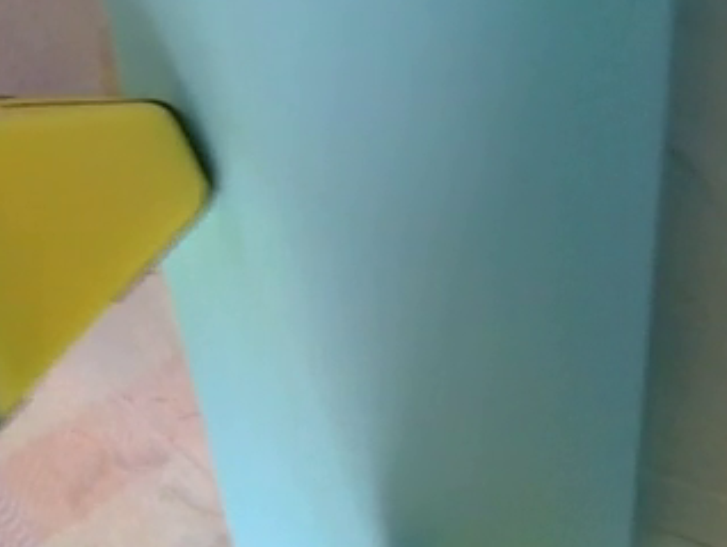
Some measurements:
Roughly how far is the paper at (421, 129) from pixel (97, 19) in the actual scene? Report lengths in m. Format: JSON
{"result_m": 0.064}
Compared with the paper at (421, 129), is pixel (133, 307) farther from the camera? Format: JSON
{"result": true}
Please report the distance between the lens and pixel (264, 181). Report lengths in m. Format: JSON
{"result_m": 0.112}
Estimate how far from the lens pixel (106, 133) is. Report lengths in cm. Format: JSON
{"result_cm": 10.9}
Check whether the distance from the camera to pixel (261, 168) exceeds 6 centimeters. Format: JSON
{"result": true}
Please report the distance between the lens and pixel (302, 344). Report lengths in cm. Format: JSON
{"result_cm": 12.1}
